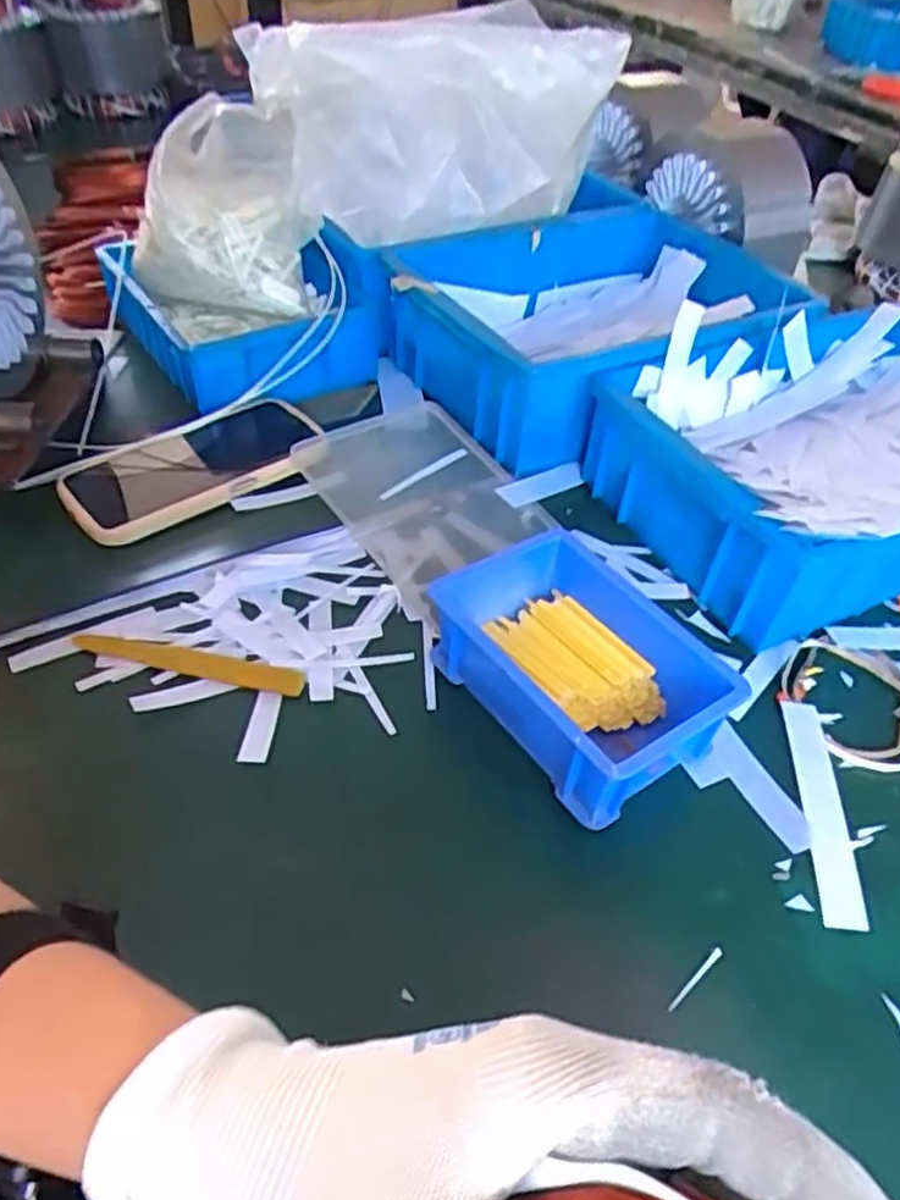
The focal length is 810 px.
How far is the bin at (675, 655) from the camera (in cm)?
42.0
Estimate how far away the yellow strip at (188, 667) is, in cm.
44.5
